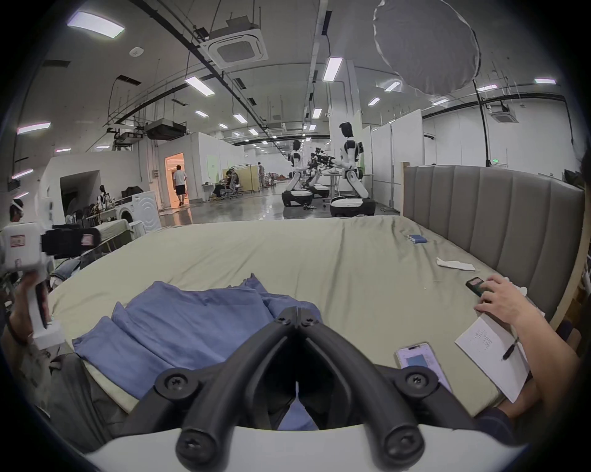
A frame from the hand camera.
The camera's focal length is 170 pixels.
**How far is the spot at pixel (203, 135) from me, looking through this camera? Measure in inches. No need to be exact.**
242 inches

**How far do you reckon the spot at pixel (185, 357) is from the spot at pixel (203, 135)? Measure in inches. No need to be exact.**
333 inches

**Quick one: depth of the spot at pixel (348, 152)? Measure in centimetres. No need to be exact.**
225 centimetres

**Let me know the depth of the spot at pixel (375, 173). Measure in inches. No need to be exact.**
148 inches

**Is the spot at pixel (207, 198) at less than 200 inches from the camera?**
no

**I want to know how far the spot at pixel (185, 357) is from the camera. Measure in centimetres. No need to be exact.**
23 centimetres

